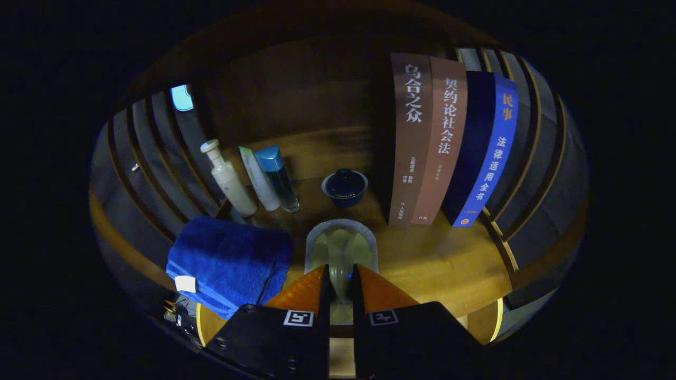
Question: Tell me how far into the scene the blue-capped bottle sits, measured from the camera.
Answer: 25.5 centimeters

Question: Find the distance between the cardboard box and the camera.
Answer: no cardboard box in view

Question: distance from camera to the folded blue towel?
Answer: 16.6 centimeters

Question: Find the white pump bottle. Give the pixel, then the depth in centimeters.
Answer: (228, 179), 25.5 centimeters

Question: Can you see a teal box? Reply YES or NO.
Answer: NO

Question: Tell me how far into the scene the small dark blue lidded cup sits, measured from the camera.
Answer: 27.0 centimeters

